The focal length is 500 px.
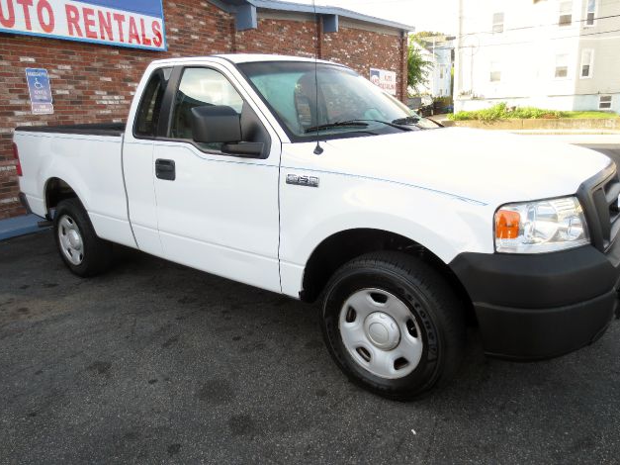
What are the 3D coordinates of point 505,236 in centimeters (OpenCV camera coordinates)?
(86, 2, 218)

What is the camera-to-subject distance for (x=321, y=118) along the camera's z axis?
3.22 metres

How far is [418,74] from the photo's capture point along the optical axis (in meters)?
41.2

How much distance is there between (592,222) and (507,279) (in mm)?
546

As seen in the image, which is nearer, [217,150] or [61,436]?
[61,436]

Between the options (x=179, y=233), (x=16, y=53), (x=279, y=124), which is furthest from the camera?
(x=16, y=53)

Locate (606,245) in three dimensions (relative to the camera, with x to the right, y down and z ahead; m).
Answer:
(1.43, 0.06, 2.40)

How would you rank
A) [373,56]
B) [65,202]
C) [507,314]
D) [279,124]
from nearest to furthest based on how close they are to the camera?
[507,314]
[279,124]
[65,202]
[373,56]

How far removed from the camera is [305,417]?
2623mm

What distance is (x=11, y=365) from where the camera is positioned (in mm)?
3244

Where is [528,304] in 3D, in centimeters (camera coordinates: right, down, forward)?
(95, 31, 217)

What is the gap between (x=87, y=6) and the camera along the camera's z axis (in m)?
7.67

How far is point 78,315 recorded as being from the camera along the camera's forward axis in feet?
13.2

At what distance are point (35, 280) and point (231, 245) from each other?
2747 millimetres

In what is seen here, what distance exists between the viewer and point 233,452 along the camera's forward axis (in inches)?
93.2

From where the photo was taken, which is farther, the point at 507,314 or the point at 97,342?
the point at 97,342

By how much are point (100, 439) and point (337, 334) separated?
52.8 inches

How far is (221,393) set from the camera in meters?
2.85

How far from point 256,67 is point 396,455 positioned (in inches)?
99.4

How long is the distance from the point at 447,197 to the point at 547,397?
4.35 feet

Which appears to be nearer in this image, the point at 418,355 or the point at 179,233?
the point at 418,355

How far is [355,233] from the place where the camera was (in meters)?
2.77

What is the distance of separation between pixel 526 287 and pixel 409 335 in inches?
26.4
